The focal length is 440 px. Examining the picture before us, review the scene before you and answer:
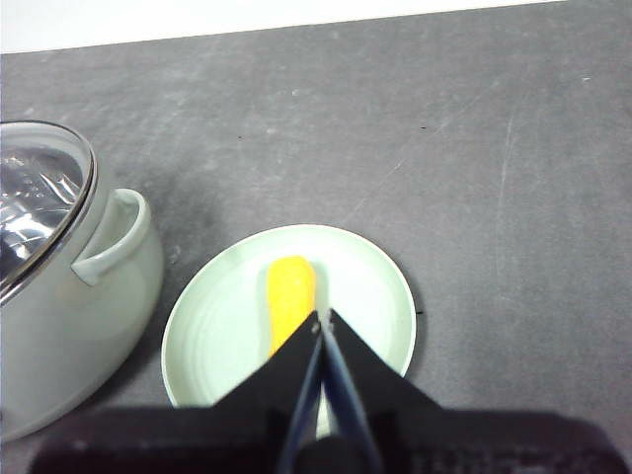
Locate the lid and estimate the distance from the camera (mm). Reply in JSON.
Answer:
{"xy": [39, 208], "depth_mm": 432}

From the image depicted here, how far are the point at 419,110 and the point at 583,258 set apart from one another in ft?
0.84

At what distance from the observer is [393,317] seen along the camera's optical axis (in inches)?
13.91

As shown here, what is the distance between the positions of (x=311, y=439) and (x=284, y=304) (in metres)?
0.24

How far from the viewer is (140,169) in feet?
1.79

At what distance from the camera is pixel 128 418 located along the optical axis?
5.6 centimetres

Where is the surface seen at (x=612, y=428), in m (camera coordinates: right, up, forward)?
(0.187, -0.125, 0.288)

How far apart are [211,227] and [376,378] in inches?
15.62

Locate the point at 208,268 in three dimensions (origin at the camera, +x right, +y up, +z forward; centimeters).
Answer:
(-10.2, -2.9, 39.6)

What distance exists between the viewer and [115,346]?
0.34 m

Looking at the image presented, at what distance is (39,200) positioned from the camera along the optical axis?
1.409 feet

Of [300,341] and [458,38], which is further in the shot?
[458,38]

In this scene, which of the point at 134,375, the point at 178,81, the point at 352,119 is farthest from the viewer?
the point at 178,81

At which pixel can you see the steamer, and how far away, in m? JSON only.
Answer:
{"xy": [85, 296], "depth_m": 0.302}

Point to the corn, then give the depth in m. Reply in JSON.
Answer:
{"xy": [290, 296], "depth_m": 0.344}

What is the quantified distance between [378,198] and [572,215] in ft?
0.57

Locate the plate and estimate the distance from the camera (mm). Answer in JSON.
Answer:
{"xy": [211, 336], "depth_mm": 372}

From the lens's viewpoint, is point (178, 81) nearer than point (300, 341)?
No

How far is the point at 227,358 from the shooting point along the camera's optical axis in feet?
1.18

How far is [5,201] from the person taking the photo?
42.2 cm

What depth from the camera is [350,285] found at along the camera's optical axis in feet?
1.26
